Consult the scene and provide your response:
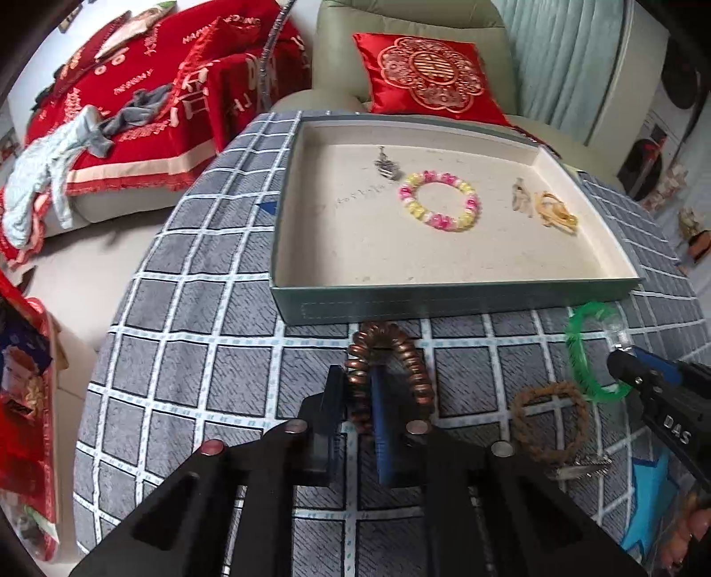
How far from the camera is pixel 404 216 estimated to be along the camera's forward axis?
0.188 meters

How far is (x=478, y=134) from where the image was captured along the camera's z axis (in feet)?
0.792

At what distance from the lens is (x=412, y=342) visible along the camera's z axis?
0.133 meters

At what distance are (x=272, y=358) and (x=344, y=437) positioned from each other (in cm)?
5.3

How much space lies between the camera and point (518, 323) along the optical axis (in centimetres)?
15.0

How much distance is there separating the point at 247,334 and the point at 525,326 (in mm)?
166

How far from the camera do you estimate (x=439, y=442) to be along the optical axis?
7.1cm

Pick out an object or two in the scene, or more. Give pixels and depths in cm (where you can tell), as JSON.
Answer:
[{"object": "green bangle", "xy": [586, 350]}, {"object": "silver hair clip", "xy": [582, 465]}, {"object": "brown spiral hair tie", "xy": [400, 350]}, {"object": "pink-and-yellow bead bracelet", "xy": [439, 201]}, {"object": "brown braided bracelet", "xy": [551, 421]}, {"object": "grey-green tray", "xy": [444, 299], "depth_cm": 13.0}]

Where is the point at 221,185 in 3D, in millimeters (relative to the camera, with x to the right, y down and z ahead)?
(-124, -106, 209)

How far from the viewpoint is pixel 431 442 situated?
71mm

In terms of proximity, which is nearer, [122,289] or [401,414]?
[401,414]

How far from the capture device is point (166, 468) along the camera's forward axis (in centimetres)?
9.7

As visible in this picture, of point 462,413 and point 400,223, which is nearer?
point 462,413

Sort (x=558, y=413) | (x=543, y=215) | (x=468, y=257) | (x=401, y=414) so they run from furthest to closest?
(x=543, y=215) > (x=468, y=257) > (x=558, y=413) > (x=401, y=414)

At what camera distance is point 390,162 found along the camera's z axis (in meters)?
0.218

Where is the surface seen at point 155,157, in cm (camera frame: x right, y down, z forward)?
(-63.8, -45.8, 59.1)

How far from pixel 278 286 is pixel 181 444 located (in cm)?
9.9

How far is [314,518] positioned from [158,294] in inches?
6.47
